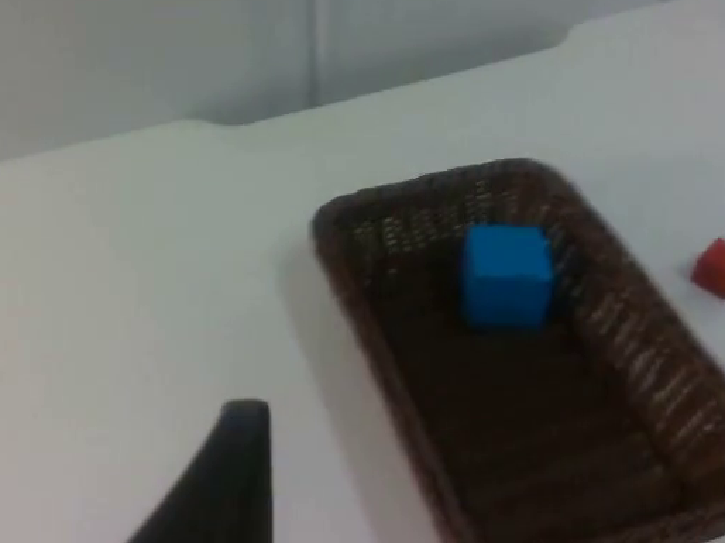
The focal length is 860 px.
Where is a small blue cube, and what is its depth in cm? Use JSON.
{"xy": [507, 274], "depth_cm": 56.0}
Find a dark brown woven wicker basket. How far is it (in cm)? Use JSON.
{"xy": [586, 429], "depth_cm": 54.0}
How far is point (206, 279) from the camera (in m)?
0.650
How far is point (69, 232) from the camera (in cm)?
69.0
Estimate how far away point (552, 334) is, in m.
0.594
